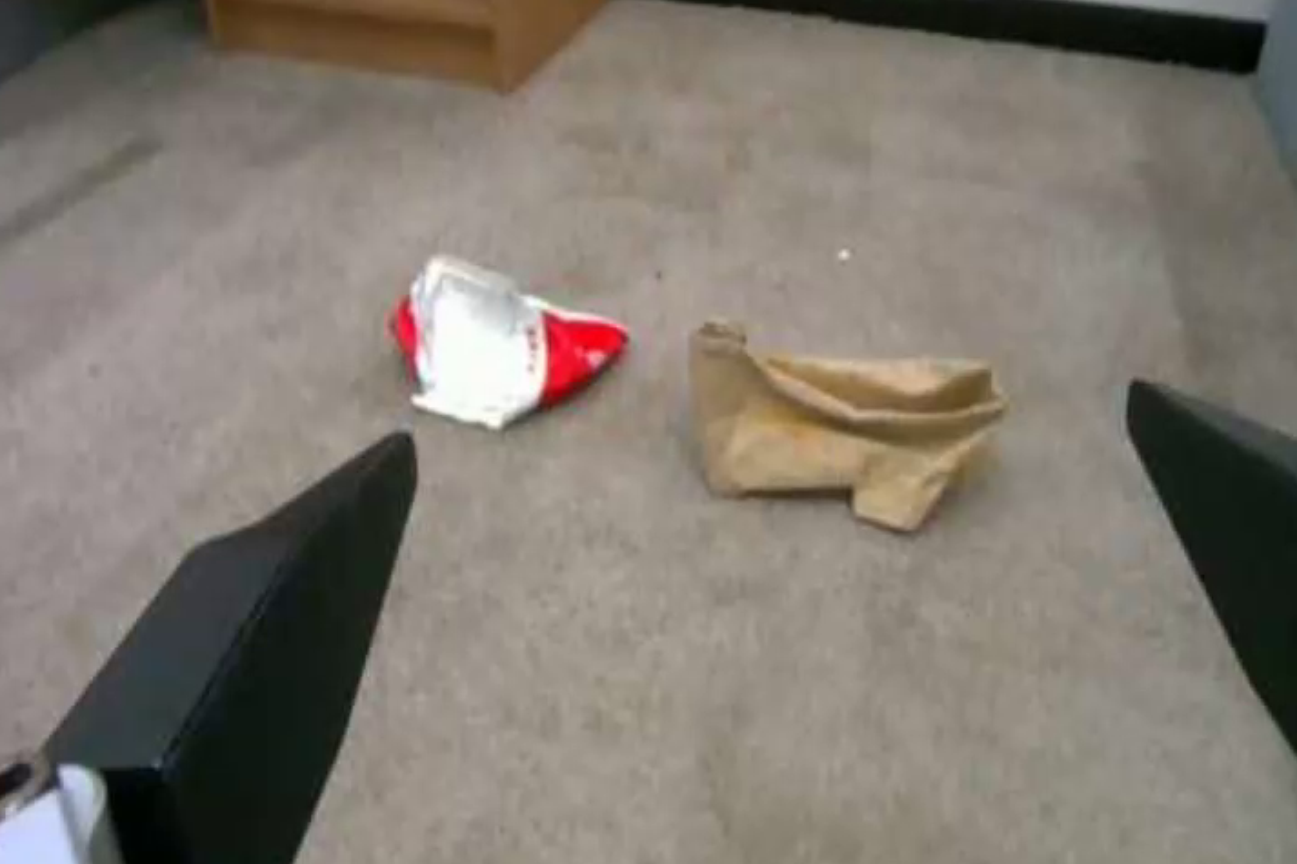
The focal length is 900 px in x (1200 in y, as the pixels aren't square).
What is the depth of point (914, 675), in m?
0.45
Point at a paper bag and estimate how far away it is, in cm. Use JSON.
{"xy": [839, 424], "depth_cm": 53.2}
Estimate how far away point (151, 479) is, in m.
0.54
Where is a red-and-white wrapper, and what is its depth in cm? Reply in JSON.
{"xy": [493, 342], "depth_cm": 59.3}
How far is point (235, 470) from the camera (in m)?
0.55
